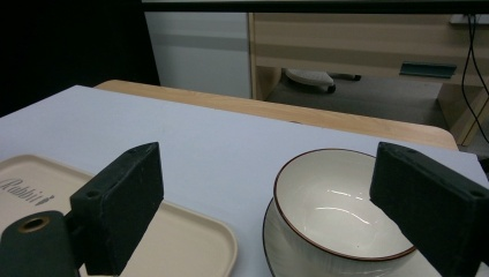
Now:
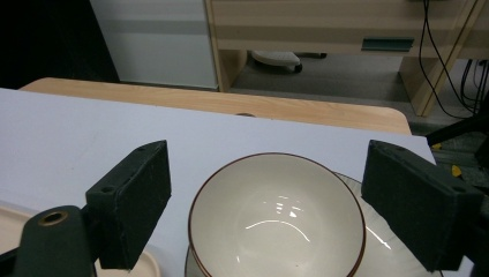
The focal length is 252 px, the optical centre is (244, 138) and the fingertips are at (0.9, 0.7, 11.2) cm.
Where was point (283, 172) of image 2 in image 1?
[346, 166]
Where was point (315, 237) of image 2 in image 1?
[373, 225]
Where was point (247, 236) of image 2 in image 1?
[312, 219]
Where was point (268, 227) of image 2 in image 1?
[330, 214]
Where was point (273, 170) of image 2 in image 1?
[338, 163]
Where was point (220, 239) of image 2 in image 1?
[292, 217]
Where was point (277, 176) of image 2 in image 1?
[341, 168]
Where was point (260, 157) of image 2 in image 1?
[327, 151]
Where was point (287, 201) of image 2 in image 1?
[348, 192]
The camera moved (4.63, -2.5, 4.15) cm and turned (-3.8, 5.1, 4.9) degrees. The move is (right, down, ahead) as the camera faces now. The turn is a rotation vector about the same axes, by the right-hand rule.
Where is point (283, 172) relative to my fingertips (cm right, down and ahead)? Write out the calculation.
Same point in image 1: (346, 166)
Lens distortion: small
Corrected for the turn = (346, 166) rotated by (3.8, -5.1, -4.9) degrees = (322, 141)
Shift in x = 322 - 283 = 39 px
Pixels from centre = 322 - 244 = 78 px
Depth = (focal length × move right - pixels from centre × move ahead) / shift = (252 × 4.63 - 78 × 4.15) / 39 = (1166.76 - 323.7) / 39 = 843.06 / 39 = 21.6 cm
Right of the camera = (x - centre x) × depth / focal length = (283 - 244) × 21.6 / 252 = 3.3 cm
Down from the camera = (y - centre y) × depth / focal length = (172 - 138) × 21.6 / 252 = 2.9 cm
From the fingertips = (right, down, depth) - fingertips = (3.3, 2.9, 21.6) - (0.9, 0.7, 11.2) = (2.4, 2.2, 10.4) cm
Is that point where the fingertips would close? no
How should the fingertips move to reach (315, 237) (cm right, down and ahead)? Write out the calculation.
Same point in image 1: (373, 225)
Lens distortion: small
Corrected for the turn = (373, 225) rotated by (3.8, -5.1, -4.9) degrees = (350, 194)
Shift in y = 194 - 237 = -43 px
Pixels from centre = 194 - 138 = 56 px
Depth = (focal length × move down - pixels from centre × move ahead) / shift = (252 × (-2.5) - 56 × 4.15) / (-43) = (-630 - 232.4) / (-43) = -862.4 / (-43) = 20.1 cm
Right of the camera = (x - centre x) × depth / focal length = (315 - 244) × 20.1 / 252 = 5.7 cm
Down from the camera = (y - centre y) × depth / focal length = (237 - 138) × 20.1 / 252 = 7.9 cm
From the fingertips = (right, down, depth) - fingertips = (5.7, 7.9, 20.1) - (0.9, 0.7, 11.2) = (4.8, 7.2, 8.9) cm
Is that point where the fingertips would close? no
